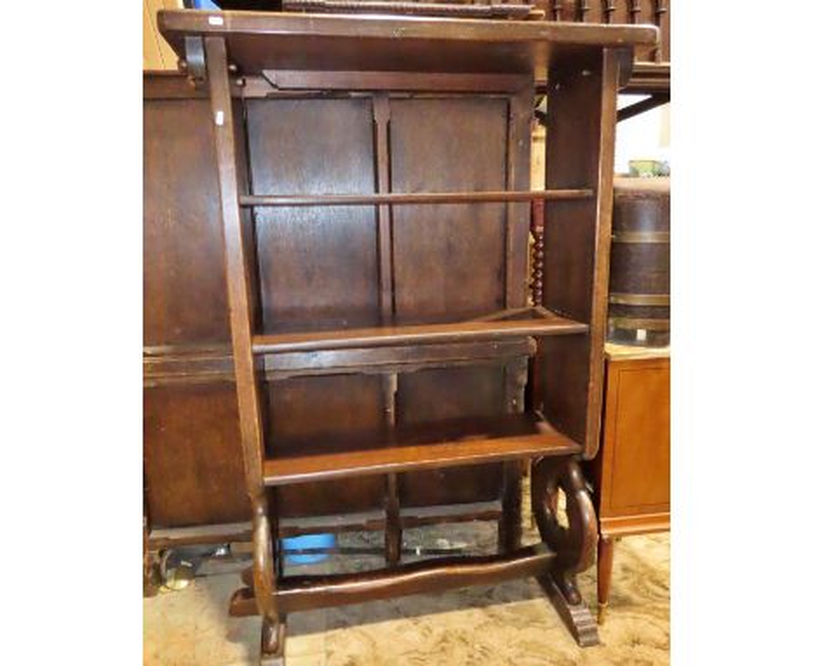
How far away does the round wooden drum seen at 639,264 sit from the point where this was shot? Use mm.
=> 1607 millimetres
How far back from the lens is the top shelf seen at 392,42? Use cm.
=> 135.4 centimetres
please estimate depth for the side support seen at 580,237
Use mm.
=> 1550 millimetres
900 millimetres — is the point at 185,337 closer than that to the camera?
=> No
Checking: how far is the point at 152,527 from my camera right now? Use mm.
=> 1831 millimetres
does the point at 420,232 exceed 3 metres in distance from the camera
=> No
